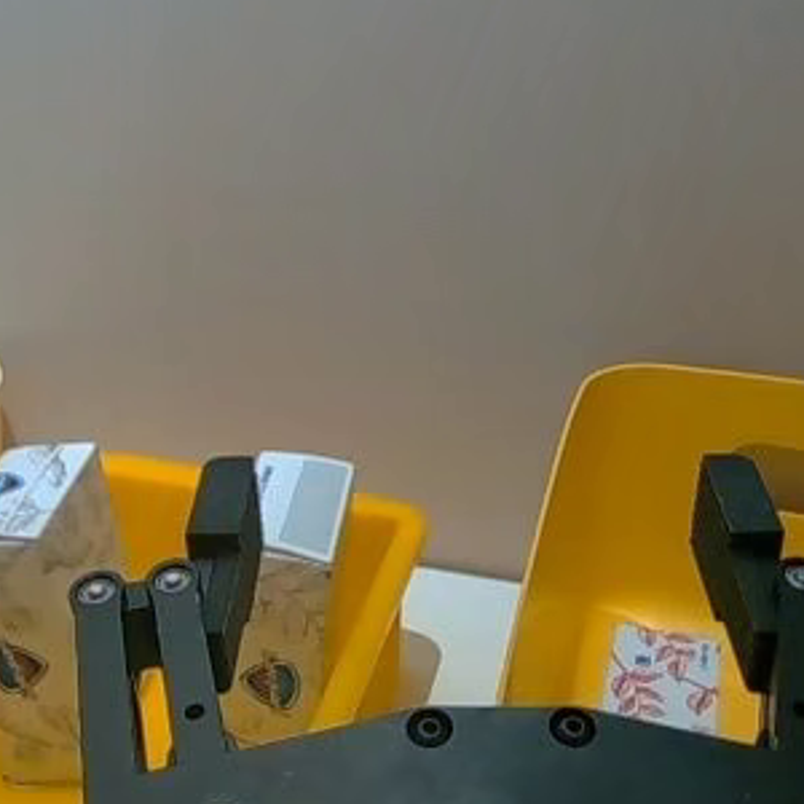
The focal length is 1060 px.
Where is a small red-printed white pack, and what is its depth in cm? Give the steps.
Location: (657, 676)
Endpoints: (610, 668), (718, 686)
Span in pixels = sqrt((718 - 610)^2 + (686 - 668)^2) = 109 px
True span ≈ 4.4 cm
Depth = focal length * true span / span in pixels = 1060 * 4.4 / 109 = 42.8 cm
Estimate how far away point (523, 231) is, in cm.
43.2
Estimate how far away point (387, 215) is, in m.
0.443
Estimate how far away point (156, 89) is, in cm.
44.8
